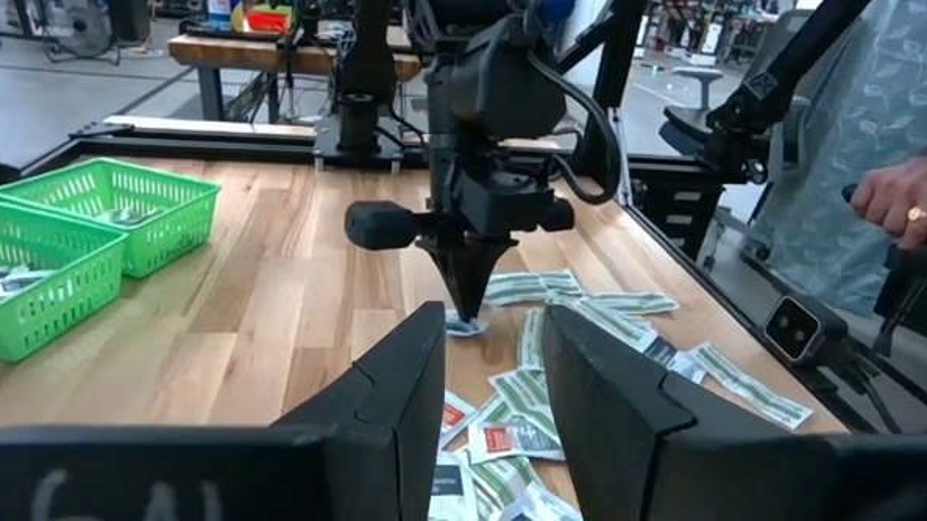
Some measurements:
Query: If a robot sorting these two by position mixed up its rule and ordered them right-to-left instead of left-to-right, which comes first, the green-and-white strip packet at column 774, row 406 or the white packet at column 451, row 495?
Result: the green-and-white strip packet
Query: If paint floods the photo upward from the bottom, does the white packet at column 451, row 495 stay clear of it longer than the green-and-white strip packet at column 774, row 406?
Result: no
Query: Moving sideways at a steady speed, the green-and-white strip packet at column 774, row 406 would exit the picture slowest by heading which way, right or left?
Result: left
